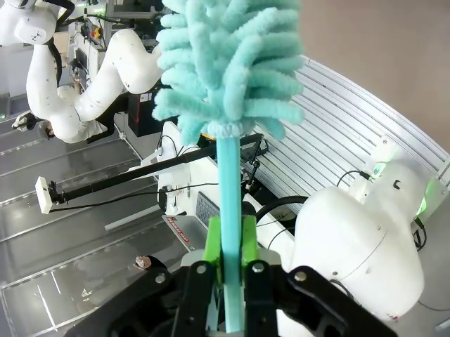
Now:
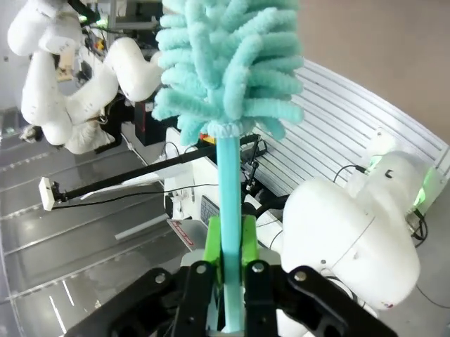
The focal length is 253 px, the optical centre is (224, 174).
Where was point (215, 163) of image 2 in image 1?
[216, 162]
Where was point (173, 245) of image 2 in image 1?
[163, 236]
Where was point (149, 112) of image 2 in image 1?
[144, 103]
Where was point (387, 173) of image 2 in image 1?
[395, 184]
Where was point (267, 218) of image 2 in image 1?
[267, 219]
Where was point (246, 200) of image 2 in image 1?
[245, 199]
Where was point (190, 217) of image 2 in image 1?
[185, 213]
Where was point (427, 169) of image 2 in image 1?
[430, 179]
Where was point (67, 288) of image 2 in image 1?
[55, 279]
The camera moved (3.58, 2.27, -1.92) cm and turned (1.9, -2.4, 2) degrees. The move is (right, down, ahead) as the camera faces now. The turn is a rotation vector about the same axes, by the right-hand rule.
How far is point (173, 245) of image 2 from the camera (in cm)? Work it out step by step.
Same point in image 1: (163, 236)
Lens distortion: small
Corrected for the turn = (163, 236) rotated by (-1.9, 2.4, -2) degrees = (176, 246)
Disparity in x = 176 - 173 = 3 px, too small to triangulate
Depth by eye: about 308.0 cm
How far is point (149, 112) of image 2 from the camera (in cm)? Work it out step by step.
Same point in image 1: (144, 103)
Lens distortion: too large to triangulate
Depth by eye: about 223.6 cm
